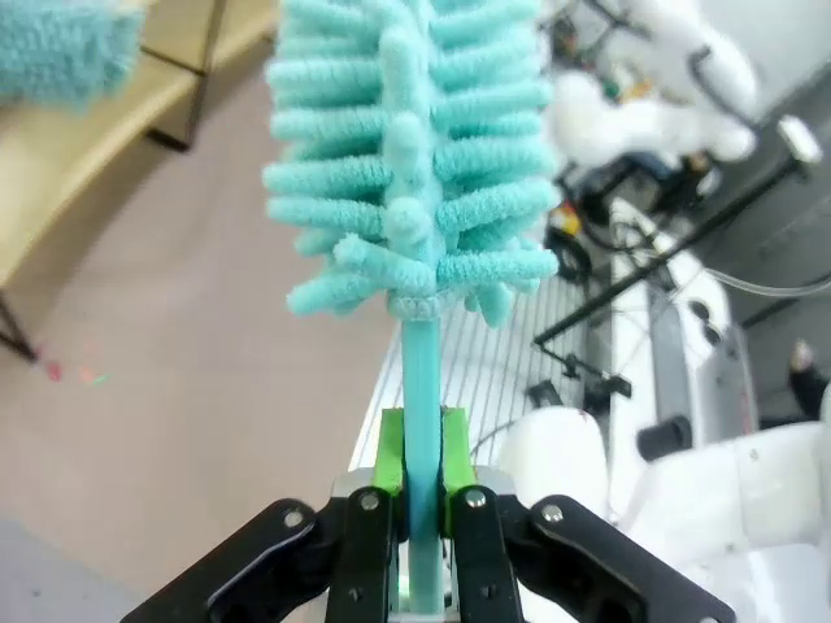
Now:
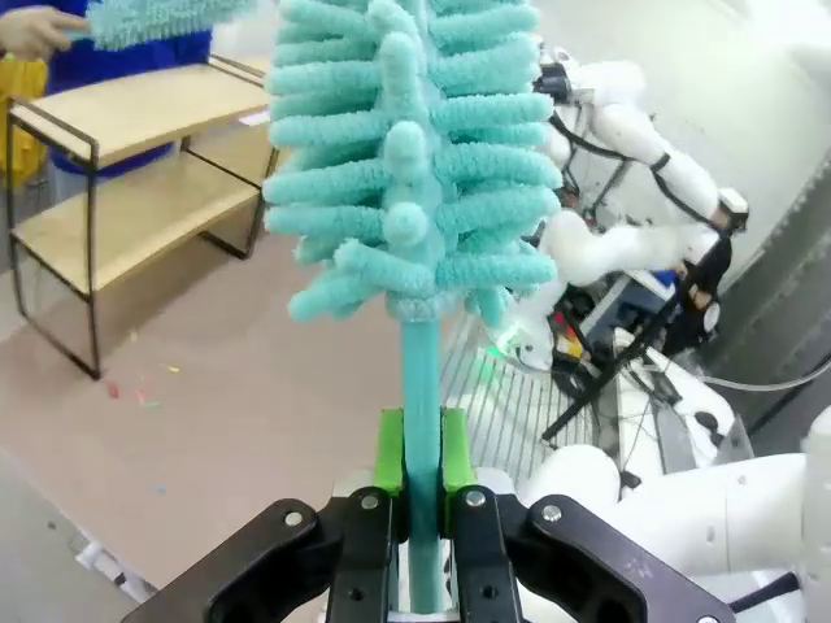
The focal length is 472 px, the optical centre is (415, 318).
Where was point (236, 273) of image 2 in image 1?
[179, 174]
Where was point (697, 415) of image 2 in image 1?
[691, 304]
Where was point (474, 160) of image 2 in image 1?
moved
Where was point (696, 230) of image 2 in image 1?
[726, 125]
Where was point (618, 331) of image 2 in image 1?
[618, 203]
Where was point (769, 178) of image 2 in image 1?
[778, 48]
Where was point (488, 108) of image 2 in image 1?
moved
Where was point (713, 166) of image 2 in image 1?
[720, 23]
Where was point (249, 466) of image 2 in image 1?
[218, 435]
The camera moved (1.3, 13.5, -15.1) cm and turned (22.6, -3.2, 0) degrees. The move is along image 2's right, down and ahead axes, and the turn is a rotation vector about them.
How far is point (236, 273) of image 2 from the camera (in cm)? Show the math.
Match in image 1: (179, 174)
Lens distortion: too large to triangulate
Depth by eye: about 85.5 cm
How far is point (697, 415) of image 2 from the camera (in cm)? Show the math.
Match in image 1: (691, 304)
Lens distortion: too large to triangulate
Depth by eye: about 128.0 cm
